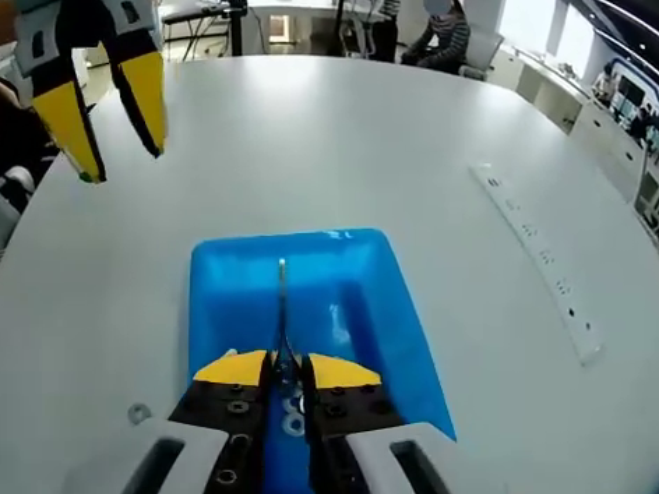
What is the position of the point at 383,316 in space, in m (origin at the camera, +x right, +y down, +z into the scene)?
(0.036, 0.045, 0.188)

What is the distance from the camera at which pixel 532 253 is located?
0.927ft

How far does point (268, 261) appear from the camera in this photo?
0.185 m

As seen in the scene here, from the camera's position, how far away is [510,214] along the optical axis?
12.57 inches

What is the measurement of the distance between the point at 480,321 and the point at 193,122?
407mm

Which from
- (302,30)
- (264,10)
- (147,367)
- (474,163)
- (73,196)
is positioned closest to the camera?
(147,367)

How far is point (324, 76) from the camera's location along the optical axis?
1.661 feet

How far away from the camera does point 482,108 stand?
0.552 metres

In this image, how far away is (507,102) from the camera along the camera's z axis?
2.130 ft

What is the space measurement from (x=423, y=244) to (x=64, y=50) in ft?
0.976

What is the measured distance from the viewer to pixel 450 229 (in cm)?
28.3

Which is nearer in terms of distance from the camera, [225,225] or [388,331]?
[388,331]

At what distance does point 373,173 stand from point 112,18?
285mm

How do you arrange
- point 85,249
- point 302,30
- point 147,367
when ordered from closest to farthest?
point 147,367 < point 85,249 < point 302,30

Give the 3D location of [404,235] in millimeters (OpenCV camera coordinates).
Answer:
(70, -10, 269)

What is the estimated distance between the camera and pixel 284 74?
489 mm

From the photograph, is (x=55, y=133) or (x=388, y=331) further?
(x=388, y=331)

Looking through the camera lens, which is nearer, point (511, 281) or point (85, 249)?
point (85, 249)

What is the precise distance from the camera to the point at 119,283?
0.188 meters

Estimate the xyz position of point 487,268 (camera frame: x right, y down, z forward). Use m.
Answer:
(0.155, 0.024, 0.259)

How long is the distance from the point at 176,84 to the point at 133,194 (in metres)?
0.312

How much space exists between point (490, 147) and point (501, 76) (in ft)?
9.298

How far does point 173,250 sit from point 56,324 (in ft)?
0.403
